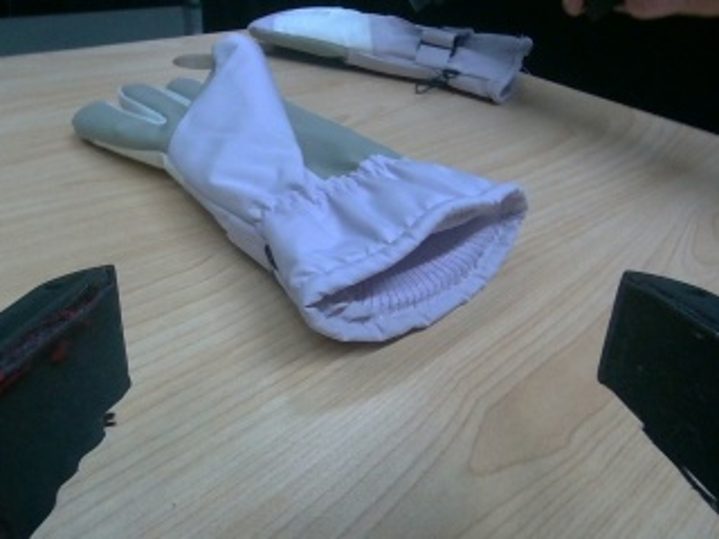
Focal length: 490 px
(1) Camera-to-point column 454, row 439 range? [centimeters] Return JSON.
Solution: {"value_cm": 15}
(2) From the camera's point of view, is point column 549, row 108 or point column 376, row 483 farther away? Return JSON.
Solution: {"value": "point column 549, row 108"}
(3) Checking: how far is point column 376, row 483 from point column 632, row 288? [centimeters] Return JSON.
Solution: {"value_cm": 8}
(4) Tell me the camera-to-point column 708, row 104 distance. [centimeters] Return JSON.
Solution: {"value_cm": 44}
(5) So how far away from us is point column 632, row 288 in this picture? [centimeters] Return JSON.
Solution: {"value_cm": 9}
